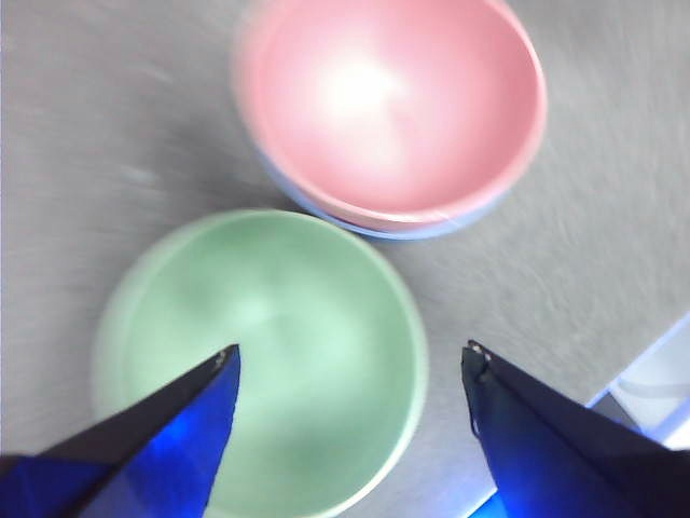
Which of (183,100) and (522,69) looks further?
(183,100)

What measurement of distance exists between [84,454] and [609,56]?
0.415 m

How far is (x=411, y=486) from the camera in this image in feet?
0.225

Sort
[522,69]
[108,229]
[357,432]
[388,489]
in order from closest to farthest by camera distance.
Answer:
[388,489]
[357,432]
[522,69]
[108,229]

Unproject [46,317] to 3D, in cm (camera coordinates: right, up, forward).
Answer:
(-19.6, -3.7, 31.5)

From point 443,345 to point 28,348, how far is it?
262 millimetres

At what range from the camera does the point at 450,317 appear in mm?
315

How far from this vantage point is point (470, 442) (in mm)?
292

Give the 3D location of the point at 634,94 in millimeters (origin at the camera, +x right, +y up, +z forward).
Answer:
(204, 120, 357)

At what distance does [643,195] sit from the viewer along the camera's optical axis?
1.106 feet

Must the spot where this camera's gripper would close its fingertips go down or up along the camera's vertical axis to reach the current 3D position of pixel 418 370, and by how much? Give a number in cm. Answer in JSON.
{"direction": "down", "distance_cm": 2.5}

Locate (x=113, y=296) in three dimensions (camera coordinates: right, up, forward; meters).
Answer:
(-0.155, -0.024, 0.319)

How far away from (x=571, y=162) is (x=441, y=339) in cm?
15.6

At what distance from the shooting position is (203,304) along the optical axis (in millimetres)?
282

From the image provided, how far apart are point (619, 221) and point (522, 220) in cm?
6.5

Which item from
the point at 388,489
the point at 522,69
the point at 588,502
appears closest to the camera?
the point at 588,502

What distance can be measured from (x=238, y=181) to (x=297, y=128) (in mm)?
63

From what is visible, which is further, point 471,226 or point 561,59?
point 561,59

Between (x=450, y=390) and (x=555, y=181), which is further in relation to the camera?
(x=555, y=181)

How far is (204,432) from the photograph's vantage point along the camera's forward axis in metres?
0.089

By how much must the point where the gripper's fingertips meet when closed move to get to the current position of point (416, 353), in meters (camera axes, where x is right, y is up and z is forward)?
(0.030, -0.018, 0.100)

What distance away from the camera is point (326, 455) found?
0.304 feet

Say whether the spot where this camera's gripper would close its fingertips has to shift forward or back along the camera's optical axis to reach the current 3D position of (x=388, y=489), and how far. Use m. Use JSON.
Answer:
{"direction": "back", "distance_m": 0.048}

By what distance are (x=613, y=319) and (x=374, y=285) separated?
0.169m

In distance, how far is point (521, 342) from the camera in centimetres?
31.2

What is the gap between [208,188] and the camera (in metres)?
0.338

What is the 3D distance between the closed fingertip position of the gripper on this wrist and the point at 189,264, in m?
0.156
